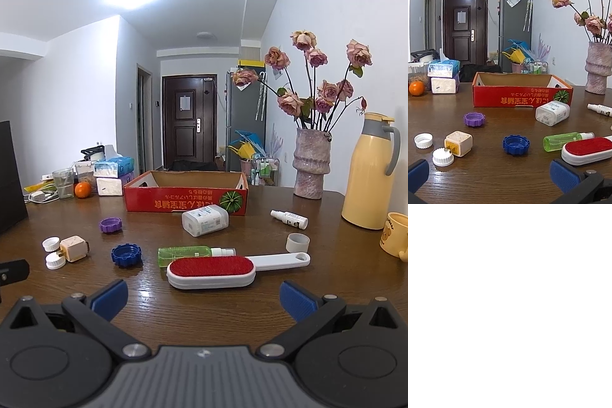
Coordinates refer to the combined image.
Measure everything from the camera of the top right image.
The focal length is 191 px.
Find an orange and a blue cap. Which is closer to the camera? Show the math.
Orange: at (416, 88), depth: about 70.3 cm
Blue cap: at (516, 145), depth: about 39.6 cm
Depths: 39.6 < 70.3
Closer to the camera: blue cap
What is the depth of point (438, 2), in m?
4.021
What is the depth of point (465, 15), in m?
4.523
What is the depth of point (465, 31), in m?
4.682
